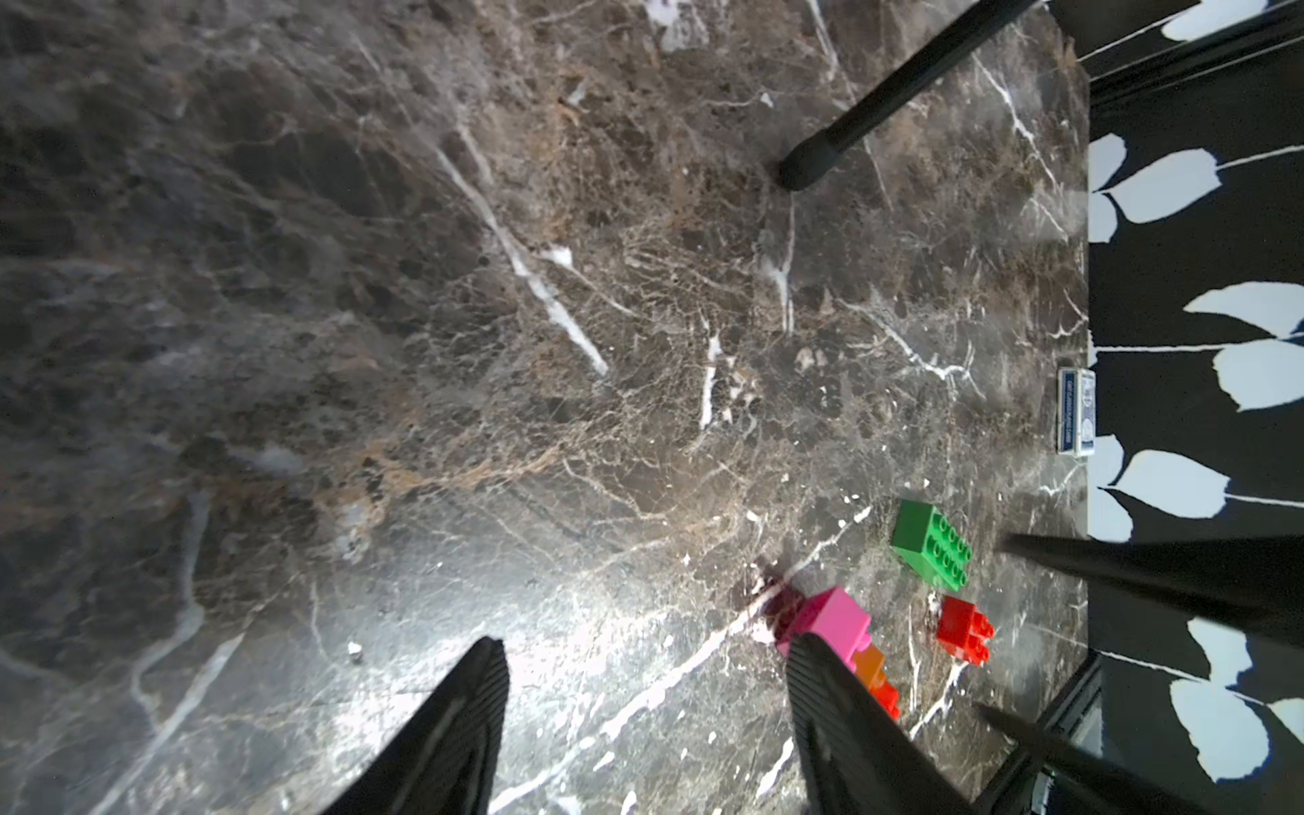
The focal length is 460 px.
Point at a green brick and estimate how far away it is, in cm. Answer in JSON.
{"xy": [930, 545], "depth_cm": 28.4}
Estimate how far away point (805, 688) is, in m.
0.086
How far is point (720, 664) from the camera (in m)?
0.207
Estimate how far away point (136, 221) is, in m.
0.101
